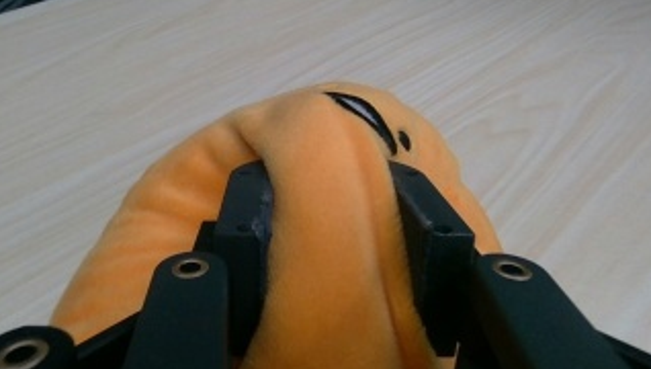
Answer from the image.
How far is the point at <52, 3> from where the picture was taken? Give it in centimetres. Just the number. 36.2
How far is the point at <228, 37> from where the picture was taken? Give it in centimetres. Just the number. 33.4
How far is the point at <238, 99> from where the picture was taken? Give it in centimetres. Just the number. 28.2
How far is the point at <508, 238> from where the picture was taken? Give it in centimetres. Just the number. 22.1
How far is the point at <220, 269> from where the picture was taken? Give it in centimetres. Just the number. 6.8
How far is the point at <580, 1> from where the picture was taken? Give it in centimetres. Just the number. 40.2
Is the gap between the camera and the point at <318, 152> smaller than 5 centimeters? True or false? false
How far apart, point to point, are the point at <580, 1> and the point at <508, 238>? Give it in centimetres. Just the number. 29.3
